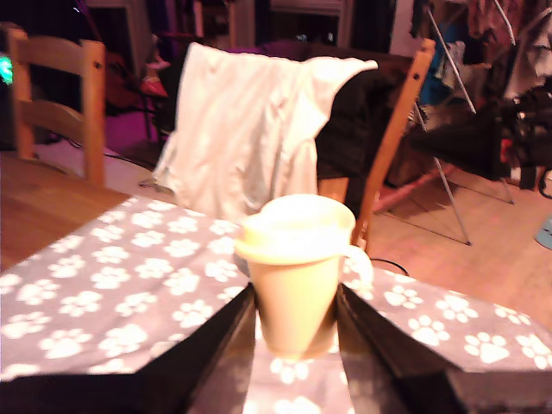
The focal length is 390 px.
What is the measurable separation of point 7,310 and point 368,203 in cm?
65.4

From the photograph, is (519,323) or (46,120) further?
(46,120)

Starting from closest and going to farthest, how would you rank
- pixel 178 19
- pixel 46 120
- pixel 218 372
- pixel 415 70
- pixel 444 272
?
pixel 218 372
pixel 415 70
pixel 46 120
pixel 444 272
pixel 178 19

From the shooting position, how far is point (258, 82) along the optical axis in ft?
1.945

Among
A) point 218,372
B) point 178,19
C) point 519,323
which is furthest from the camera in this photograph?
point 178,19

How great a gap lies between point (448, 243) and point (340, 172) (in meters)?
1.457

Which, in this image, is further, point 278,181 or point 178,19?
point 178,19

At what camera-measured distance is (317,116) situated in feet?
1.684

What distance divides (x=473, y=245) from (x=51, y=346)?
5.969 ft

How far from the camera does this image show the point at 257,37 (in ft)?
10.819

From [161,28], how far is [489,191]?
2.625 m

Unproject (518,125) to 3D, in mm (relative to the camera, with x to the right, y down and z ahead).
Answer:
(193, -68, 315)

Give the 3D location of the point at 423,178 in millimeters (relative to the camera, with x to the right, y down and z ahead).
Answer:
(894, -194, 2408)

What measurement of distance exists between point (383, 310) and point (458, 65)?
1672 millimetres

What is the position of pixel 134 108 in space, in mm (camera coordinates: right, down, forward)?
(-1220, -867, 3317)

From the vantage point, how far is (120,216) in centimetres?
48.1

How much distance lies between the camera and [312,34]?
11.098 ft

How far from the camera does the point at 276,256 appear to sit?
0.104 m

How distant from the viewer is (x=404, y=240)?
1810 mm

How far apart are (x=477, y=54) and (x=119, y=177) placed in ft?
6.463

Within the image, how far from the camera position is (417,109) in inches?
69.44

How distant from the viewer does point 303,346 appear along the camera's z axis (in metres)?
0.119

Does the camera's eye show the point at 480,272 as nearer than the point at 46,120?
No
